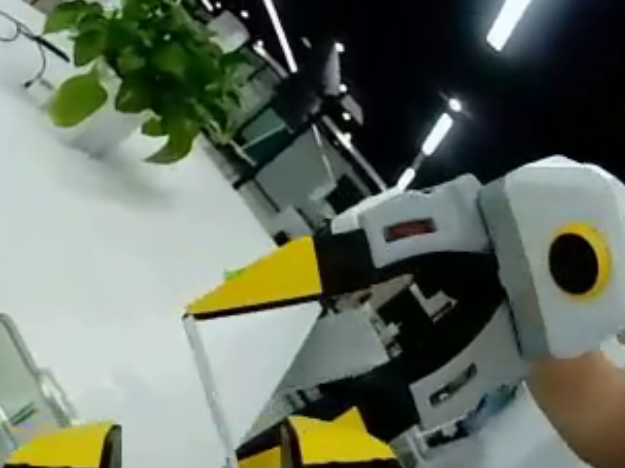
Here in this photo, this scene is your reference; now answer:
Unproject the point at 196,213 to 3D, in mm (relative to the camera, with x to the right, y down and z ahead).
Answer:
(-272, -50, 1004)

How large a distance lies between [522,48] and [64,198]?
3.494 metres

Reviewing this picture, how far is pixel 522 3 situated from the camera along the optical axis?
2.164 m

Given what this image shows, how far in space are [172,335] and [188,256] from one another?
27.6 centimetres

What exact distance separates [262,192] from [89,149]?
537.2 centimetres

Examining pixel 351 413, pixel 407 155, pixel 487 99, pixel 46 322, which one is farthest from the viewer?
pixel 407 155

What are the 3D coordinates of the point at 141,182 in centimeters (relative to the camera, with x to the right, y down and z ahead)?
(-32.6, -10.1, 78.6)

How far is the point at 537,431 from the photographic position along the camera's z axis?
2057mm

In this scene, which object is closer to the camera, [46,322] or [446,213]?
[446,213]

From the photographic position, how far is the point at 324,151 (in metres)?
5.879

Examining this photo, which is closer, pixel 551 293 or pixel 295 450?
pixel 295 450

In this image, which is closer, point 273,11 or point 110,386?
point 110,386

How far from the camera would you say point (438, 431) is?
2.561 meters

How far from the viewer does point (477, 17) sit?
309.9 centimetres

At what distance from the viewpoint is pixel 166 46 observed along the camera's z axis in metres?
0.566

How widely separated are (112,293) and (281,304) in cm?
34.9

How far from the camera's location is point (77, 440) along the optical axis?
0.083m

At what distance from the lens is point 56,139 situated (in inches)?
21.64

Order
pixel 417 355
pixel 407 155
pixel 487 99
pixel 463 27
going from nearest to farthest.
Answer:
pixel 417 355 < pixel 463 27 < pixel 487 99 < pixel 407 155

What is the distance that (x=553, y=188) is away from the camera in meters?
0.140

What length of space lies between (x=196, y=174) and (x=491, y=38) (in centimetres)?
240.1

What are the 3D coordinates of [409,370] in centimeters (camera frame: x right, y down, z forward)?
(4.0, 5.2, 16.2)

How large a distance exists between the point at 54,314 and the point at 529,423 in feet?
8.676
